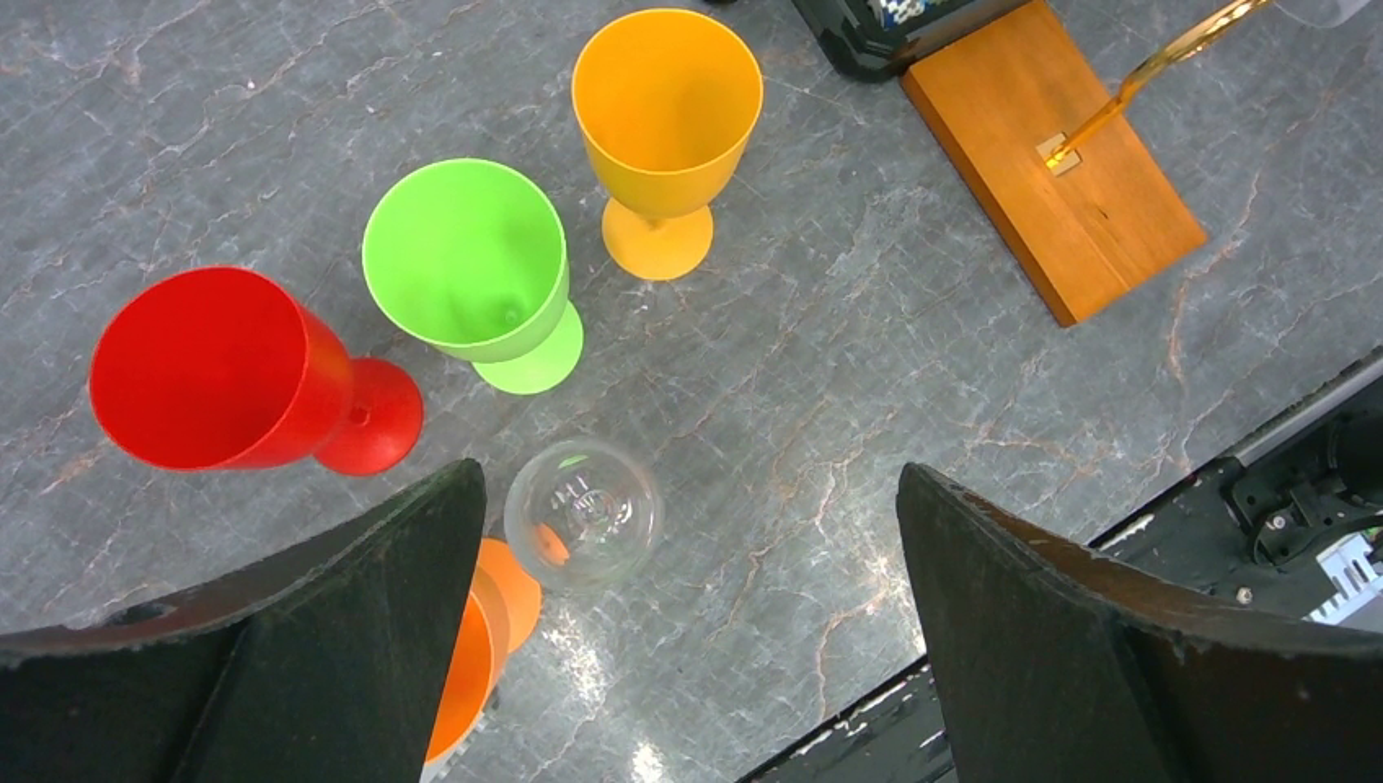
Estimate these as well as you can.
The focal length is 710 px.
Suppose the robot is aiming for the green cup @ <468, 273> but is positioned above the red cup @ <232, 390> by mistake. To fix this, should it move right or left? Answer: Right.
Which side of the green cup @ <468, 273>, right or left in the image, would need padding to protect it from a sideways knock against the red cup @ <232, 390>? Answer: Left.
